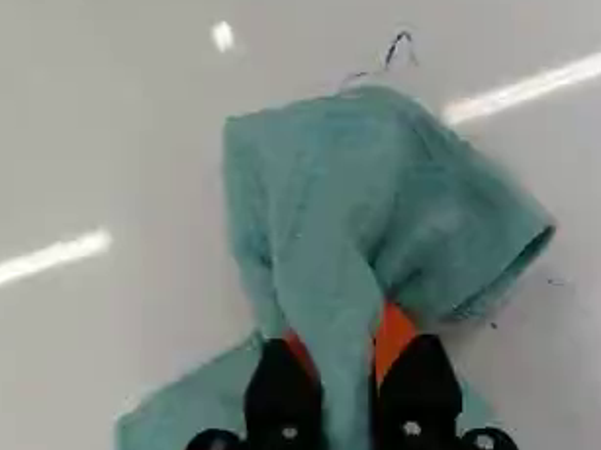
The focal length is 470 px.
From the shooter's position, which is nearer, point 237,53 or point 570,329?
point 570,329

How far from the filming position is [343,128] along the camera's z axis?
0.510 feet

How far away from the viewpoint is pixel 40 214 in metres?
0.261

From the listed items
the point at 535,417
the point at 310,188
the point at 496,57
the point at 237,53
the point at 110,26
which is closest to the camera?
the point at 310,188

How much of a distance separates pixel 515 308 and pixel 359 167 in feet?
0.353

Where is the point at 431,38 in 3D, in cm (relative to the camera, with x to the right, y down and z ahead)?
(6.9, -9.8, 24.3)

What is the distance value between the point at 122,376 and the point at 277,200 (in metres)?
0.135

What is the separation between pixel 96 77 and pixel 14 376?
0.164 meters

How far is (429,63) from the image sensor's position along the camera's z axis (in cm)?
24.0

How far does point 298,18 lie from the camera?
0.859 ft

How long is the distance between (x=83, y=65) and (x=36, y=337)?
0.496 ft

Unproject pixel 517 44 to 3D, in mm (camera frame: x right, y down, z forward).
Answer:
(111, -93, 233)

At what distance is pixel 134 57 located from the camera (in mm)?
276

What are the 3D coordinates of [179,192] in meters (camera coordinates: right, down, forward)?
(-0.062, -0.017, 0.248)

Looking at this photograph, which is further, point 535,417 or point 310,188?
point 535,417

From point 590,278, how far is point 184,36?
24.5cm

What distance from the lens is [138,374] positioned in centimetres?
22.7

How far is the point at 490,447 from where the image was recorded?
4.50 inches

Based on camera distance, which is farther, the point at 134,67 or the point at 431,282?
the point at 134,67

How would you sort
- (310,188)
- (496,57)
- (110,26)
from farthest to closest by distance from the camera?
1. (110,26)
2. (496,57)
3. (310,188)

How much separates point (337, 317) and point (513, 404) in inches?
4.45

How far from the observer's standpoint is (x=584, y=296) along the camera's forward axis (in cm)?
19.5

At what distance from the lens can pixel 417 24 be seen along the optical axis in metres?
0.247
